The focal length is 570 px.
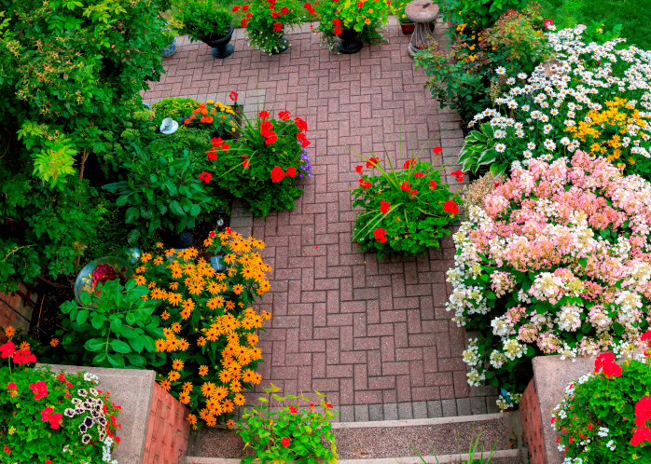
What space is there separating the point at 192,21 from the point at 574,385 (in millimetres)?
6450

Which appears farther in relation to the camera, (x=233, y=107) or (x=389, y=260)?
(x=233, y=107)

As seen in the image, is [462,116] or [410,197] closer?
[410,197]

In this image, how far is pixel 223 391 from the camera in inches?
177

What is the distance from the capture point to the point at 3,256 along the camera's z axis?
441cm

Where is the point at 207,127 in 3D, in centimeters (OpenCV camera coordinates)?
(-132, -117, 651)

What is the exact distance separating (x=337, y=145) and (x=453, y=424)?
3476mm

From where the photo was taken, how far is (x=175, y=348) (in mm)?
4388

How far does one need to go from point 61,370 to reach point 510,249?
10.7ft

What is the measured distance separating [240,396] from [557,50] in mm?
4687

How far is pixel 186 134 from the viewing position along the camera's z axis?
5.94 meters

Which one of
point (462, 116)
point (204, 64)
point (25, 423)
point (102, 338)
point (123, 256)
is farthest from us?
point (204, 64)

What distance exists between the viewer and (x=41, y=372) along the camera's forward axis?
3.66 meters

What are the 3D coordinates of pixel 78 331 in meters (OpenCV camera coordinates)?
(-1.95, 0.79, 4.59)

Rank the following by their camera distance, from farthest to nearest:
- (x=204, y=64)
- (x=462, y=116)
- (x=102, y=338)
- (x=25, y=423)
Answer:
(x=204, y=64), (x=462, y=116), (x=102, y=338), (x=25, y=423)

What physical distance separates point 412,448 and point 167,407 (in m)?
1.89

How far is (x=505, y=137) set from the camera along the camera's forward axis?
216 inches

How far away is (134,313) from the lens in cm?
432

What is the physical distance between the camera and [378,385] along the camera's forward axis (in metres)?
4.91

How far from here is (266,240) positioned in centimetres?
598

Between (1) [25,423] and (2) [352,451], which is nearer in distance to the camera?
(1) [25,423]

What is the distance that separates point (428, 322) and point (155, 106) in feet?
12.9

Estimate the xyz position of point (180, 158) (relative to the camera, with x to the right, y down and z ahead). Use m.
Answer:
(-1.35, -0.68, 5.43)
